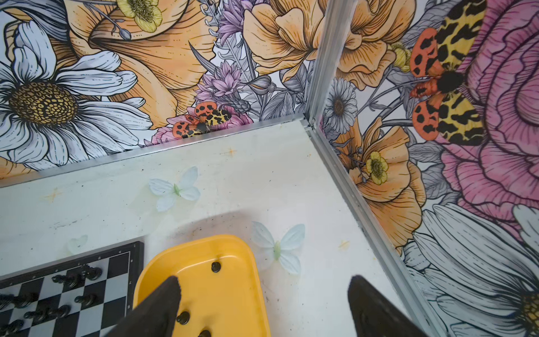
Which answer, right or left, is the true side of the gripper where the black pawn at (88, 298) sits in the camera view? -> Left.
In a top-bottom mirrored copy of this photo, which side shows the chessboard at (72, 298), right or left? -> Left.
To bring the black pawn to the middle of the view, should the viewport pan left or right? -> Left.
